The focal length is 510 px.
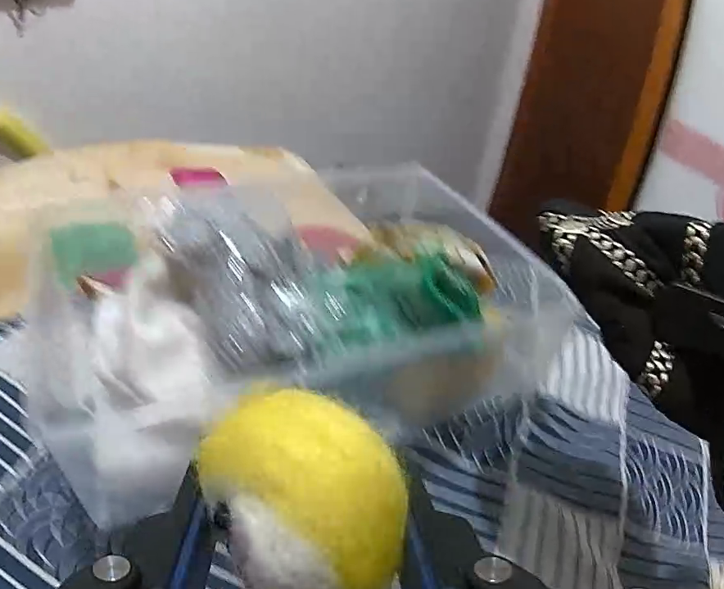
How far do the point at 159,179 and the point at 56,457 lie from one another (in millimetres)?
670

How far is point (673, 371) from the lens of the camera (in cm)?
13.6

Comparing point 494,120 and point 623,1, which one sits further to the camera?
point 494,120

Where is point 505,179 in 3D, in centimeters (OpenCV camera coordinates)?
(69.4, -55.6, 232.0)

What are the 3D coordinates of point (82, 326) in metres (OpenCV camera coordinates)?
(-0.165, 0.016, 0.267)

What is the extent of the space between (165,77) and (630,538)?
5.204ft

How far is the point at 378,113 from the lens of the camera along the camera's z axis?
1914mm

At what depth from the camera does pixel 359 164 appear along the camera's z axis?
6.552ft

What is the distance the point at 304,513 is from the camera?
79mm

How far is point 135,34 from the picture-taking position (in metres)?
1.242

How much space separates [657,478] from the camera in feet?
0.858

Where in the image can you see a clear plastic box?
(304, 309)

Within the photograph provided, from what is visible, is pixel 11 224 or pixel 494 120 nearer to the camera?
pixel 11 224

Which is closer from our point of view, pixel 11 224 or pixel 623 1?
pixel 11 224

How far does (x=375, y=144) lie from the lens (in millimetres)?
1987

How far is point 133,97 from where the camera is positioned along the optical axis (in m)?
1.345

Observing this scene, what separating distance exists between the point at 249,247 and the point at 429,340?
0.088m

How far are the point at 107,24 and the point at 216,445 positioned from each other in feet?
5.001
